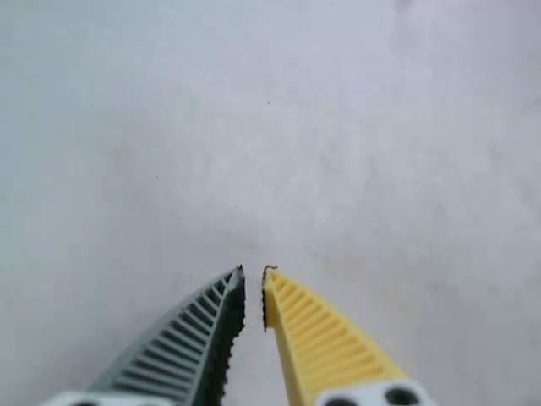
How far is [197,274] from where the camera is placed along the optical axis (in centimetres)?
17.7

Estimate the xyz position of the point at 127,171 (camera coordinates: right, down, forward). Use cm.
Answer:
(-7.5, -1.7, 19.8)

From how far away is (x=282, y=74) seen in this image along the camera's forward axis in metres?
0.216

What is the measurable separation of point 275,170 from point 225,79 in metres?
0.066

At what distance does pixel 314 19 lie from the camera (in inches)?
9.03

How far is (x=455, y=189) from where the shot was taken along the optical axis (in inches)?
7.14

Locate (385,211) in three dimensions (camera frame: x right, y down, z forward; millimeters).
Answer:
(54, 4, 180)

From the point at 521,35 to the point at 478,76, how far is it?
40mm

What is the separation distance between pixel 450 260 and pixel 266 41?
0.157 meters

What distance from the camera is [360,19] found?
0.227m

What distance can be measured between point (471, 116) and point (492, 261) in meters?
0.076

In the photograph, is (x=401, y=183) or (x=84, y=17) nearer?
(x=401, y=183)

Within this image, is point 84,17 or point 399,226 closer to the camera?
point 399,226

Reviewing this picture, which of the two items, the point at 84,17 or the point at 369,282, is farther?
the point at 84,17

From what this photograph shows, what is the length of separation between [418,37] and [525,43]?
58mm

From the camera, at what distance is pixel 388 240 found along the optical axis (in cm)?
17.4

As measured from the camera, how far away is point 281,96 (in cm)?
21.0

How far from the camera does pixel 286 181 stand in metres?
0.190

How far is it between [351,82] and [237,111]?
6.4 cm

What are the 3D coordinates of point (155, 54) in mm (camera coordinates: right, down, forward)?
(-70, -90, 230)

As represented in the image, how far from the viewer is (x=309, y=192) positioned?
0.187m
